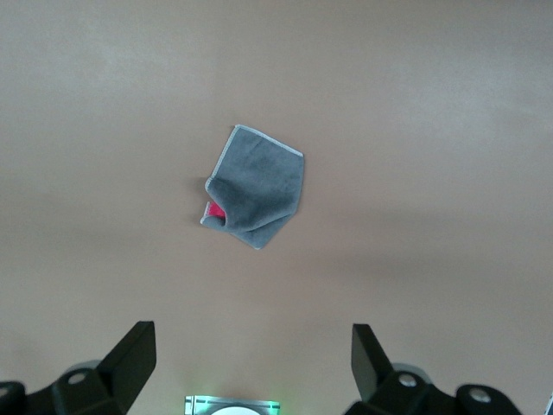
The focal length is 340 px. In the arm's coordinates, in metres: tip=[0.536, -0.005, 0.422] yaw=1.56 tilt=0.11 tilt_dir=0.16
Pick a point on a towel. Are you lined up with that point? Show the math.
Towel: at (259, 187)
Spot straight below the gripper: (265, 188)
Gap right in the picture ≈ -0.010 m
Gap up in the picture ≈ 0.003 m
Picture right, in the arm's axes = (cos(yaw), sin(yaw)) = (cos(1.56), sin(1.56)) = (0.011, 1.000)
Picture up, in the arm's axes = (-sin(yaw), cos(yaw)) = (-1.000, 0.011)
Move = gap right · picture right + gap up · picture up = -0.010 · (0.011, 1.000) + 0.003 · (-1.000, 0.011) = (-0.003, -0.010) m
Target = tip + move = (0.536, -0.005) + (-0.003, -0.010) = (0.533, -0.015) m
Distance to move = √((-0.003)² + (-0.010)²) = 0.010 m
Lined up (within 0.02 m)? 0.010 < 0.02, so yes
